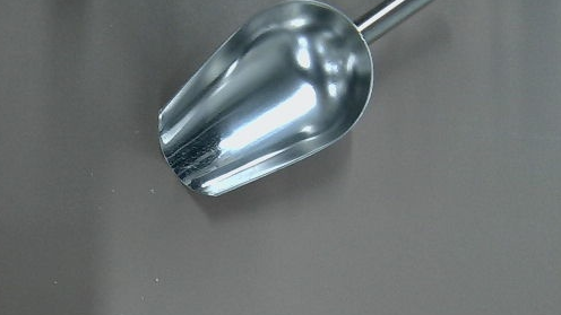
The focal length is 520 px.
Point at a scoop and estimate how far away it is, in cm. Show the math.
Pixel: (270, 96)
Edge pixels: (277, 5), (364, 109)
Apparent span = sqrt((364 - 277)^2 + (109 - 5)^2) = 136 px
Real span: about 8.8 cm
Depth = focal length * real span / apparent span = 520 * 8.8 / 136 = 33.6 cm
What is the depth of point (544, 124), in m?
0.38
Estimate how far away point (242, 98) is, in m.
0.35
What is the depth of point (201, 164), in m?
0.36
